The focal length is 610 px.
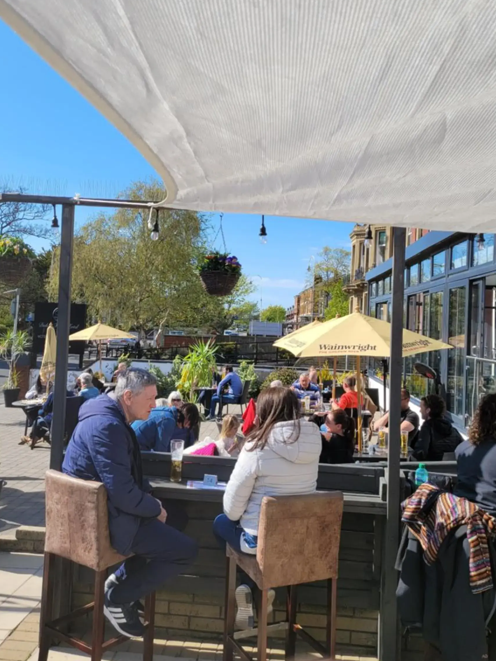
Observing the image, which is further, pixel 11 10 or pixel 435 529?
pixel 435 529

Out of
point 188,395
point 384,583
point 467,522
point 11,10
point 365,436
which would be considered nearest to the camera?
point 11,10

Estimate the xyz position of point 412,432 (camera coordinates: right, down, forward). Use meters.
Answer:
(1.86, 1.14, 6.97)

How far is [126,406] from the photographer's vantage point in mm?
3231

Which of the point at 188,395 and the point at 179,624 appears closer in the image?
the point at 179,624

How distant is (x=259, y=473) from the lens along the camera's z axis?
312cm

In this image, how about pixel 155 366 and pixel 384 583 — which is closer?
pixel 384 583

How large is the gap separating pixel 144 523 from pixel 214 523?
17.4 inches

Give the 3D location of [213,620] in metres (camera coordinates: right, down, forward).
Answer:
(-0.21, 1.77, 3.81)

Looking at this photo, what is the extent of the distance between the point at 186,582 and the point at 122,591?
58 cm

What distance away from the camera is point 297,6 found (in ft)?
3.99

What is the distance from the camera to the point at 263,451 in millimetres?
3117

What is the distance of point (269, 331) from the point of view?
122 feet

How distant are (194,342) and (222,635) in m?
24.6

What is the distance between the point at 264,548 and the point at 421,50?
7.75ft

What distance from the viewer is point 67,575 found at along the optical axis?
377cm

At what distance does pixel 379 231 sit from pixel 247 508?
80.9 ft

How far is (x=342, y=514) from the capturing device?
3643 mm

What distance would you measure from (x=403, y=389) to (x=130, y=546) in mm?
5129

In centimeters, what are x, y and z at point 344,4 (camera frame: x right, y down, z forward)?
(19, -66, 120)

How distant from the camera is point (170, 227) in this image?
1047 inches

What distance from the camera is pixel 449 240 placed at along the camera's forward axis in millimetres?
10752

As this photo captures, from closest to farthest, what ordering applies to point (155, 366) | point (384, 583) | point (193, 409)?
point (384, 583), point (193, 409), point (155, 366)
